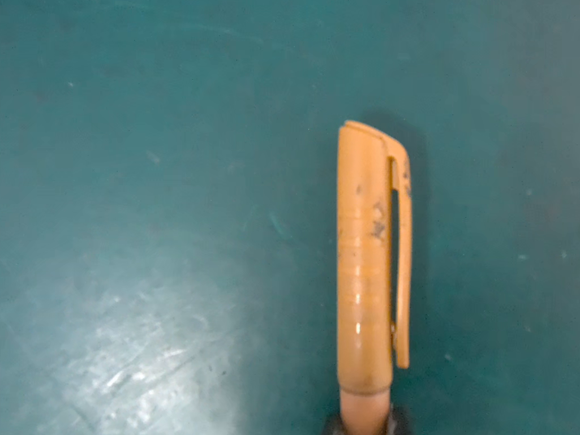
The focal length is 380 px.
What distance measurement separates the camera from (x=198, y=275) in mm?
104

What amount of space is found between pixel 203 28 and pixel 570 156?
10.1cm

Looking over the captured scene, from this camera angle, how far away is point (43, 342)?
0.359ft

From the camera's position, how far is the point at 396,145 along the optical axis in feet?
0.293

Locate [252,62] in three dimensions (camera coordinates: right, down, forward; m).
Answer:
(-0.009, -0.037, 0.102)

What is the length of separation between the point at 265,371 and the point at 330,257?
1.28 inches

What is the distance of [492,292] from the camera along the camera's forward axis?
9.3cm

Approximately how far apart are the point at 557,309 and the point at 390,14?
8.5 centimetres

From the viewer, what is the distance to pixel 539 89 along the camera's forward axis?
9.1 cm

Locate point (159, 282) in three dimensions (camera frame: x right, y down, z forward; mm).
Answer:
(-32, 16, 105)

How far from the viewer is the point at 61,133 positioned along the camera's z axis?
10.9 centimetres

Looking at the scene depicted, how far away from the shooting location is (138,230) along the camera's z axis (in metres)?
0.106

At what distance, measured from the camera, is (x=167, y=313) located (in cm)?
10.5

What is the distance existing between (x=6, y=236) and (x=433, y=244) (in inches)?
4.31

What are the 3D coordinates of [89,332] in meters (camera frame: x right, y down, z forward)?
(-0.050, 0.028, 0.108)

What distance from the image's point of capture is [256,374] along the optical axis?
10.2 cm

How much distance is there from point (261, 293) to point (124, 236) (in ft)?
0.123

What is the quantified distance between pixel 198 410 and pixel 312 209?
57 mm
